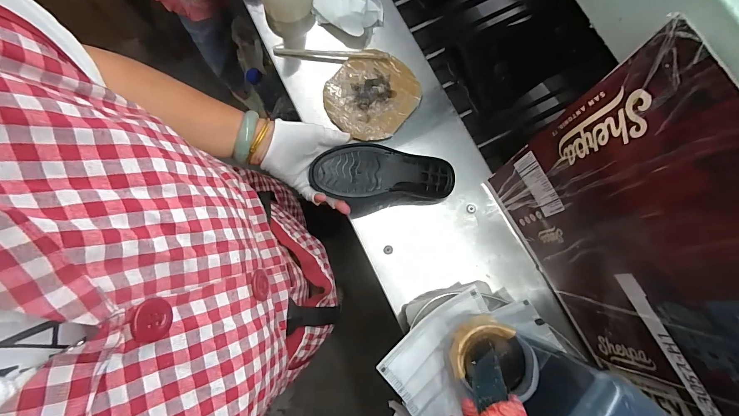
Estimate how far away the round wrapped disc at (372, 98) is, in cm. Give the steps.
Edge pixels: (322, 96), (421, 96)
Physical span ≈ 16.7 cm
Span in the image = 421 - 322 = 99 px
Focal length ≈ 330 px
Distance = focal length · physical span / span in the image = 330 · 16.7 / 99 = 55.7 cm
